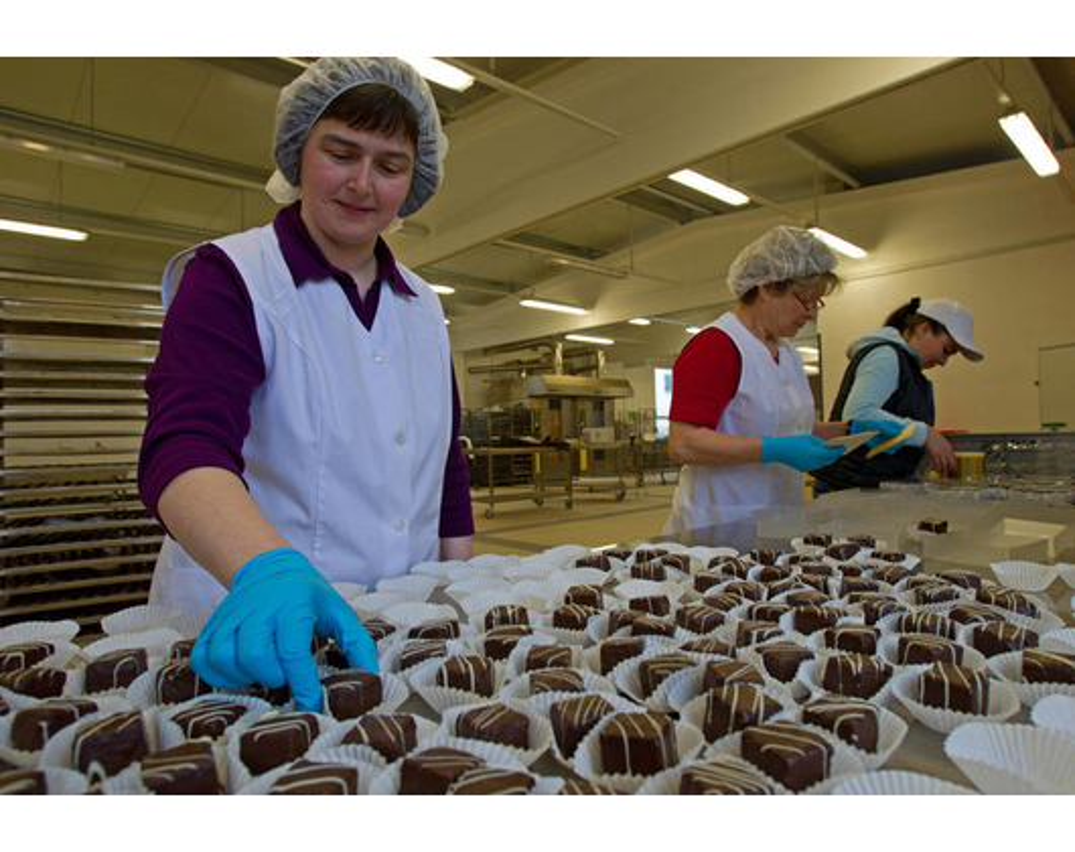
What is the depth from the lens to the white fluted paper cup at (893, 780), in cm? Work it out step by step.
Edges: (827, 793), (978, 793)
Real span across the view ~ 12.1 cm
Span in pixels = 978 - 827 = 151 px
Focal length ~ 670 px
Distance from the camera = focal length * real span / span in pixels = 670 * 12.1 / 151 = 53.7 cm
